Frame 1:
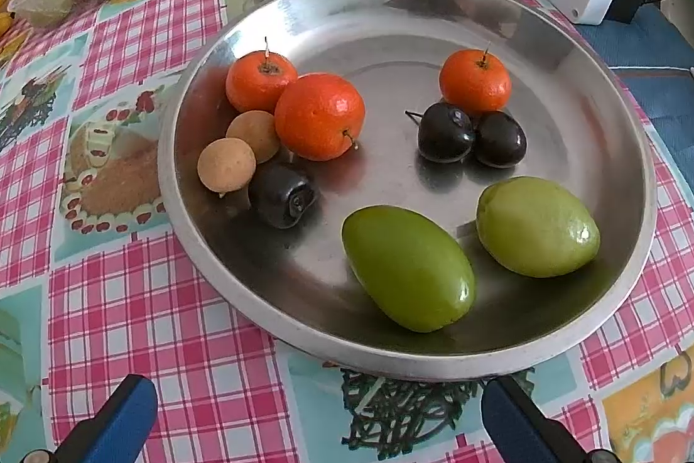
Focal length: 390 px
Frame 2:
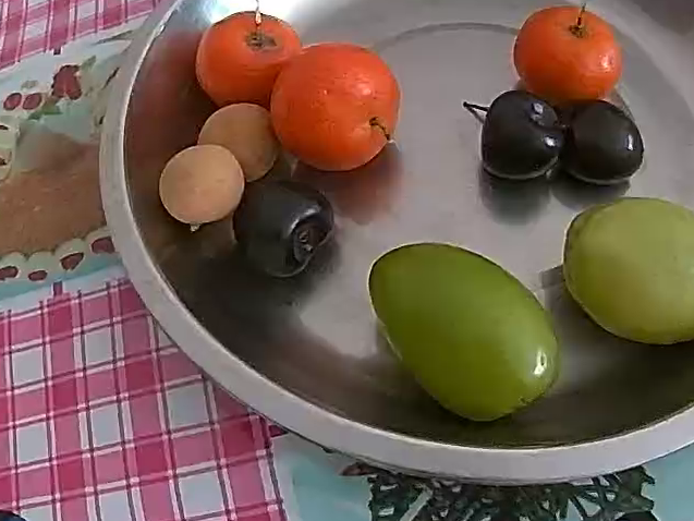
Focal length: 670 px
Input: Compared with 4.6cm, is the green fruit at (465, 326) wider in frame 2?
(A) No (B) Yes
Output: (A)
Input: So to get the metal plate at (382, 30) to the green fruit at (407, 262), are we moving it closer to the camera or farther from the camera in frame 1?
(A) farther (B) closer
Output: (B)
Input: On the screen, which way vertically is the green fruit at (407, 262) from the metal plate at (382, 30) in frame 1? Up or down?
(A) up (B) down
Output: (B)
